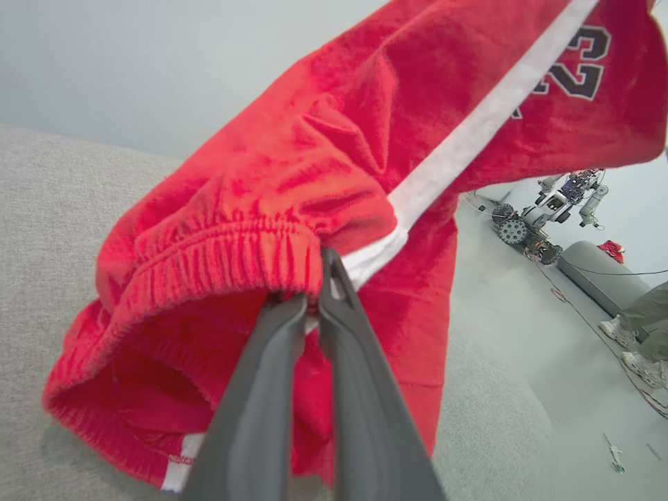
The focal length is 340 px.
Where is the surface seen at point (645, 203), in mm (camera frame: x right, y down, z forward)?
(2392, -363, 2744)

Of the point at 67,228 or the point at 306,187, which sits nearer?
the point at 306,187

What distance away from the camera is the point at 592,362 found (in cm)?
174.8

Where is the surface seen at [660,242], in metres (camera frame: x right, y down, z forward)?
(2.504, -0.062, 2.745)

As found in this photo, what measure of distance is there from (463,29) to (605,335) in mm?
2730

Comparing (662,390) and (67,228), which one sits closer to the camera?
(67,228)

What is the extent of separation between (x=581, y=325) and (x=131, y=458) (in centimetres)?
254.3

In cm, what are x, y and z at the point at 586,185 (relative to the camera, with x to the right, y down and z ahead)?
(183.7, -47.7, 260.1)

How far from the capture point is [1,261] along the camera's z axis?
0.16 meters

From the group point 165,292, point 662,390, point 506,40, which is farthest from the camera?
point 662,390

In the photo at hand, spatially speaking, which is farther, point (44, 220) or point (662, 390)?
point (662, 390)

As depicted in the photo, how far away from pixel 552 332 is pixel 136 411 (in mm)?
2012

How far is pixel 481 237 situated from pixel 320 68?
8.125ft

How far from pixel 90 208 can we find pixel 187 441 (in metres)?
0.17

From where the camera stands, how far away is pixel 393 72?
0.13 meters

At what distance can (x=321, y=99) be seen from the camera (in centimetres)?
13.6

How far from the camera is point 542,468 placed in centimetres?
35.6

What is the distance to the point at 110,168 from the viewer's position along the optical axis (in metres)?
0.27

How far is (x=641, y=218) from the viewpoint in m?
2.77

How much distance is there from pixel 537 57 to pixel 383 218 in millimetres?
92

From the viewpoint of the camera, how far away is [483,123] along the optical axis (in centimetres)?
13.8

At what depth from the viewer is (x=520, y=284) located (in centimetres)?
207.4

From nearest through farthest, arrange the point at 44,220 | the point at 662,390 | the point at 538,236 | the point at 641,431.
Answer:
the point at 44,220 → the point at 641,431 → the point at 662,390 → the point at 538,236
